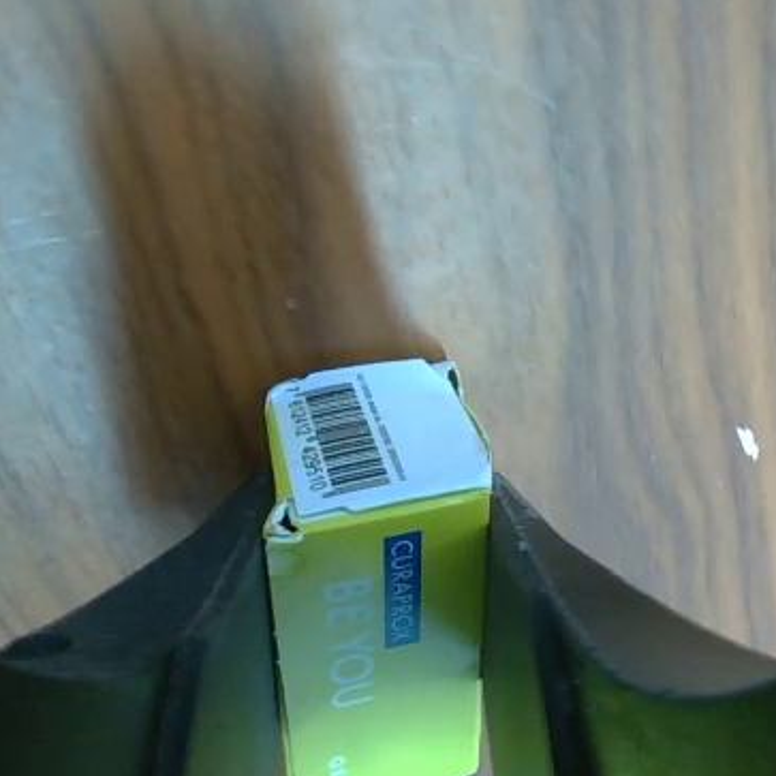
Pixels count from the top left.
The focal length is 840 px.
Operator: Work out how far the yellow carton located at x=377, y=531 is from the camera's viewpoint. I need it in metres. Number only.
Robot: 0.112
